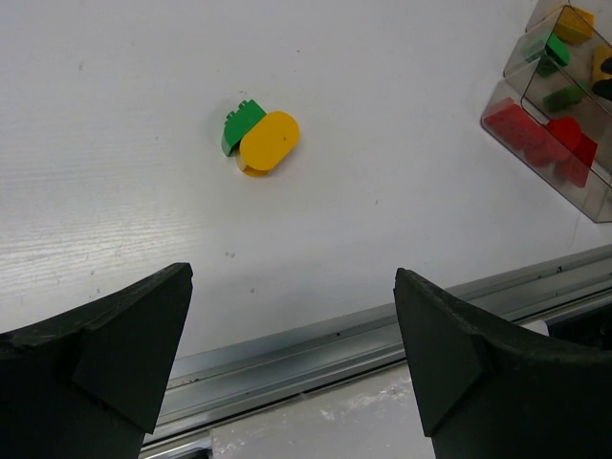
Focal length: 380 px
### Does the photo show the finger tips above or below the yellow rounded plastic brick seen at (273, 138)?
below

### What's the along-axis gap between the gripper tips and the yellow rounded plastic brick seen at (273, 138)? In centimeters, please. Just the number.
20.2

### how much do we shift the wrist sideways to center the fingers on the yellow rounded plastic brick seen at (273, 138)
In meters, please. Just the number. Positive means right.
-0.026

